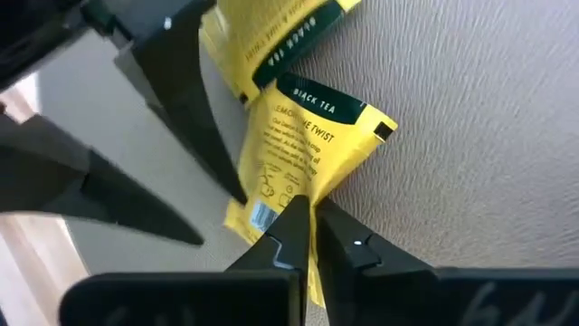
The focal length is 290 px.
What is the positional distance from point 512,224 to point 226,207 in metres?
0.111

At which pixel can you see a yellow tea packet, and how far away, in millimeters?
[298, 163], 106 millimeters

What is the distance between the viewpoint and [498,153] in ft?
0.295

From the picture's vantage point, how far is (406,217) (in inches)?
4.08

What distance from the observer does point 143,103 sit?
0.536ft

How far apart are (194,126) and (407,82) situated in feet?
0.243

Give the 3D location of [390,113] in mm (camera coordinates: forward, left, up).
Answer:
(104, -37, 17)

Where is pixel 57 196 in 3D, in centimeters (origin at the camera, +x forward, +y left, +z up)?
(8.2, 6.4, -0.9)

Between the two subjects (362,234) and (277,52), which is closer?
(362,234)

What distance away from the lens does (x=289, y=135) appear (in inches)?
4.31

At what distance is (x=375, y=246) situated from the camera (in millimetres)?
68

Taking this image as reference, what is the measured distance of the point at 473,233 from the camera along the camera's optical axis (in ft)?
0.306

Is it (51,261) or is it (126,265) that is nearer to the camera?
(126,265)

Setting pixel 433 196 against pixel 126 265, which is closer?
pixel 433 196

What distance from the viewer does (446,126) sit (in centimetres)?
9.7

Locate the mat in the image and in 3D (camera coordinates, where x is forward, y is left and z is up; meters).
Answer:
(470, 136), at (0.093, -0.059, 0.008)

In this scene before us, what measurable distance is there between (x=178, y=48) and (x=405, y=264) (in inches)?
3.08

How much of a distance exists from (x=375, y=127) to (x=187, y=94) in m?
0.059

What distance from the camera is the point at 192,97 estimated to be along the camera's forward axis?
9.3cm
